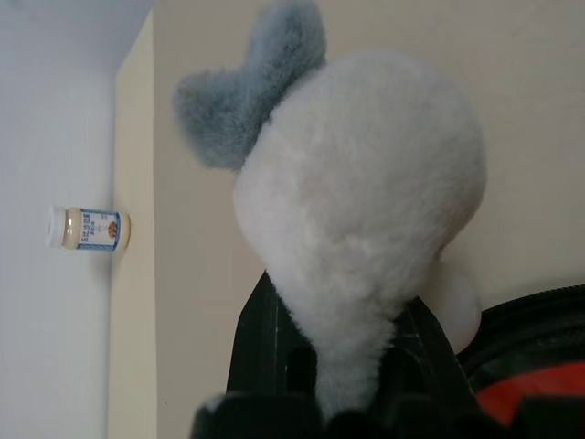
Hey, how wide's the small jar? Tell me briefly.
The estimated width of the small jar is 2.3 in.
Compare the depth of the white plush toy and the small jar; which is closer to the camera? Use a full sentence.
In the depth comparison of the white plush toy and the small jar, the closer one is the white plush toy.
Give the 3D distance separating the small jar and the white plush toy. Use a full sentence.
Measured point to point, the small jar and the white plush toy are 20.8 in apart.
